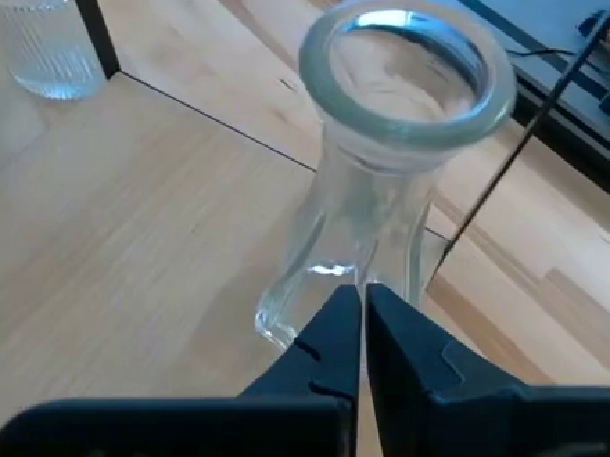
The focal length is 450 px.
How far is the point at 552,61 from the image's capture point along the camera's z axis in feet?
5.338

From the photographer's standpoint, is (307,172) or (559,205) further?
(559,205)

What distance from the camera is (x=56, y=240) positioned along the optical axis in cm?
19.6

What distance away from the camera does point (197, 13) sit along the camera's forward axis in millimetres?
346

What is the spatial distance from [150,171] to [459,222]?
172 millimetres

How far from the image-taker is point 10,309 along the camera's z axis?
180 millimetres

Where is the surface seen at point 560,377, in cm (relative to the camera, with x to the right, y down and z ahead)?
(12.8, 7.5, 22.0)

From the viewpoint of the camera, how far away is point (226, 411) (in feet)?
0.114

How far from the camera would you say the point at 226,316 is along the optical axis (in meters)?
0.182

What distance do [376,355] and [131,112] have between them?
0.653 feet

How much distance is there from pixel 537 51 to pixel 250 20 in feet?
5.493

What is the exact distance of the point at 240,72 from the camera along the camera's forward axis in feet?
1.036

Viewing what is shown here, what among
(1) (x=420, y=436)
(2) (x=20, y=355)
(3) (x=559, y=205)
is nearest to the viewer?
(1) (x=420, y=436)

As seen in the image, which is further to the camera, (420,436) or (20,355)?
(20,355)

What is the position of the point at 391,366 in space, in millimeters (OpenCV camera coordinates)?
(15, 24, 76)

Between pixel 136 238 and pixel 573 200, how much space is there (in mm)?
253

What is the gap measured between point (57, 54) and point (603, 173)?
0.344 m

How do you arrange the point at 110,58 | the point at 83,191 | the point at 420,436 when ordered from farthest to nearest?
the point at 110,58 > the point at 83,191 > the point at 420,436

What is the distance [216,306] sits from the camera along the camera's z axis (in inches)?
7.24

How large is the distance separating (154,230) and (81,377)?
0.213ft

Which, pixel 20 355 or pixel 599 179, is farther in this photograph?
pixel 599 179

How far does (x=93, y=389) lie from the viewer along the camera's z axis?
0.167 meters

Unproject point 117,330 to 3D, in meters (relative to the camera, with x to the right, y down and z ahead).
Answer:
(-0.073, 0.040, 0.178)
